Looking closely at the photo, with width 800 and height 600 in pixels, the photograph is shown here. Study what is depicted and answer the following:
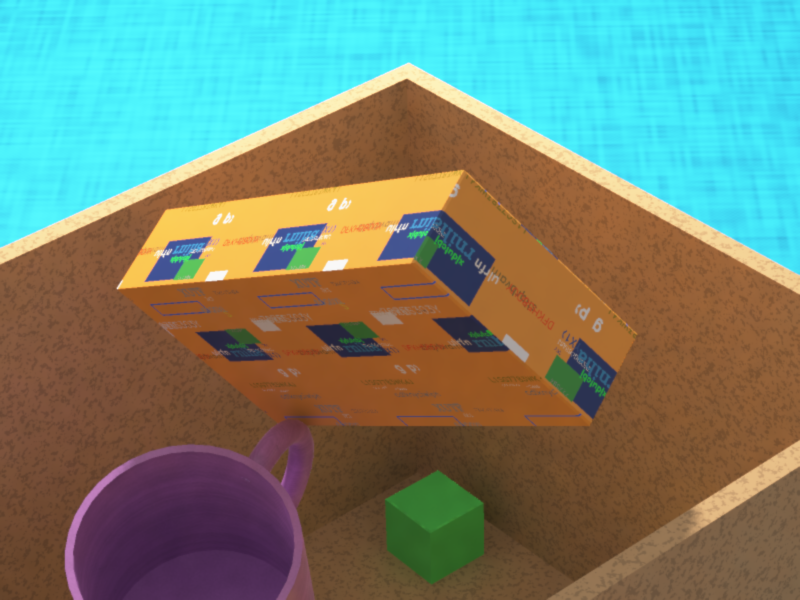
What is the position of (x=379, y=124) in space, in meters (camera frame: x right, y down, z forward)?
(-0.009, -0.075, 1.064)

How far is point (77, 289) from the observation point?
0.99m

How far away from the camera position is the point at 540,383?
0.82 metres

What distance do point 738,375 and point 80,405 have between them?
0.879 feet

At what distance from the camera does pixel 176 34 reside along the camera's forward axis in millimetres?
1557

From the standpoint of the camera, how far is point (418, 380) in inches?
34.25

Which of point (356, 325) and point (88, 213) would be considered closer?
point (356, 325)

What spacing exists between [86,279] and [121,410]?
7.1cm

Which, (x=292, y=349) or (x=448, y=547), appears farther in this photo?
(x=448, y=547)

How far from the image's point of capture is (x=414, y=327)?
2.728ft

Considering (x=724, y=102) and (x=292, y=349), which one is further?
(x=724, y=102)

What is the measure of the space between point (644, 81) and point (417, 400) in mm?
645

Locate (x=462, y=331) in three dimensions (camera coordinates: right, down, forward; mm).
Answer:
(21, 10, 815)

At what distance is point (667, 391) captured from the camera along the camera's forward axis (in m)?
1.01

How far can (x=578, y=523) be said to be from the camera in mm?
1098

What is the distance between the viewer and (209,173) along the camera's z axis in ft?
3.31

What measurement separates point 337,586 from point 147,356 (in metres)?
0.16

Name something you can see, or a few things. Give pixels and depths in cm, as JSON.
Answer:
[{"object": "block", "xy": [434, 526], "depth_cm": 110.5}]
